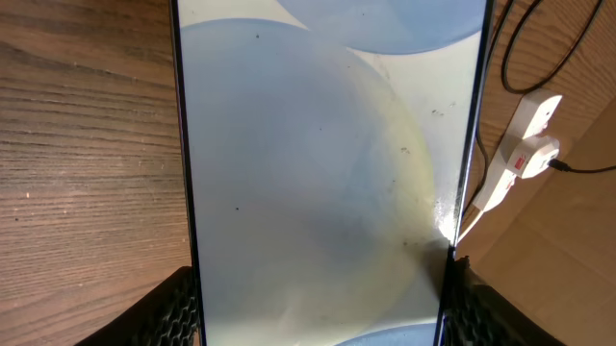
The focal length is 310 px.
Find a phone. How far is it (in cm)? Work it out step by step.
Position in the image: (330, 86)
Edge pixels: (185, 173), (466, 173)
Size in the image = 466 − 185 = 281 px
True size ≈ 7.1 cm
Distance = focal length × true size / size in the image = 310 × 7.1 / 281 = 7.8 cm
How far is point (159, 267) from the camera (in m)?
0.237
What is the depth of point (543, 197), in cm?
74.2
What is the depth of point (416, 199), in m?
0.082
